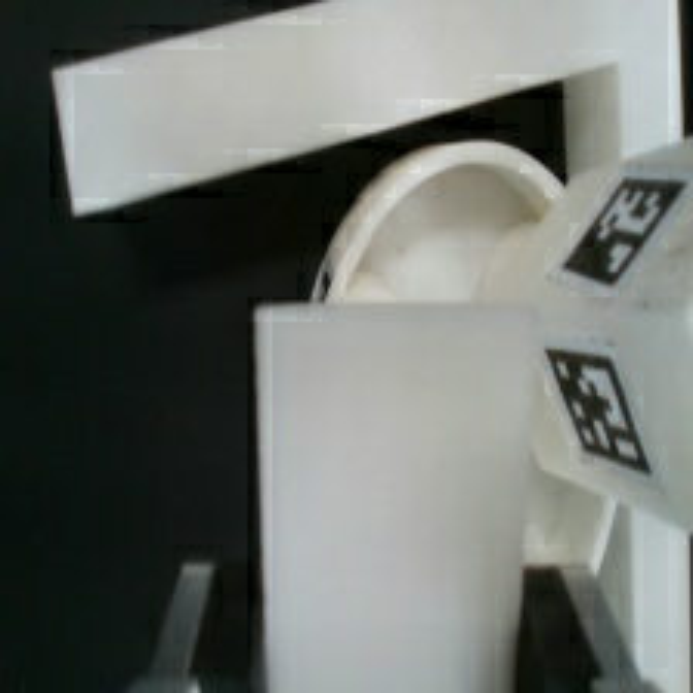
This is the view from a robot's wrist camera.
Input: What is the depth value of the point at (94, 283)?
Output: about 15.6 cm
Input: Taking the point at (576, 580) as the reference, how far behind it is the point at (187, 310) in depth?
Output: about 5.0 cm
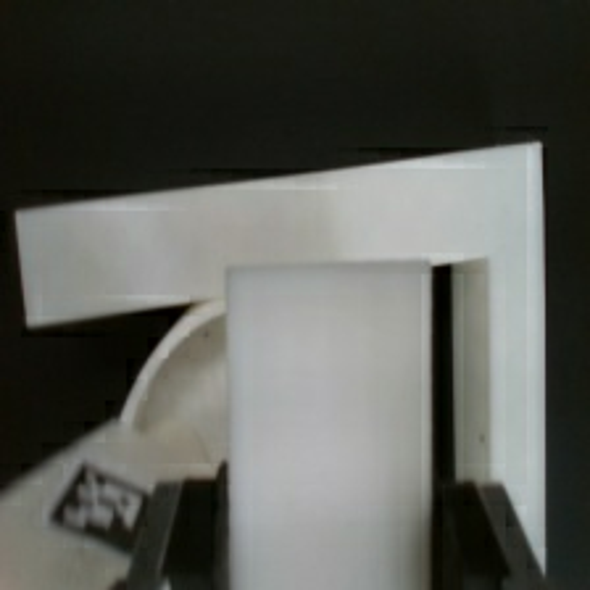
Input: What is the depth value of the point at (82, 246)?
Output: about 12.9 cm
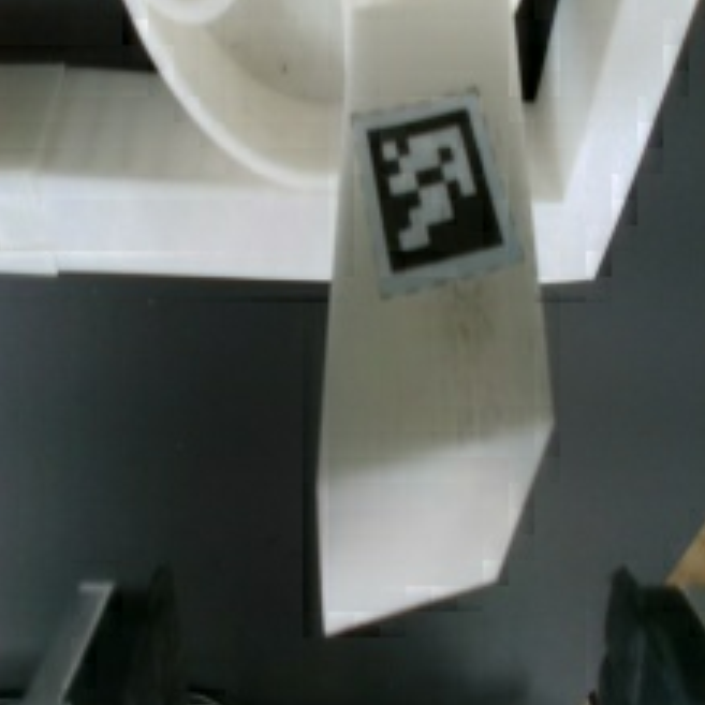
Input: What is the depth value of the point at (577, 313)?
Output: about 22.0 cm
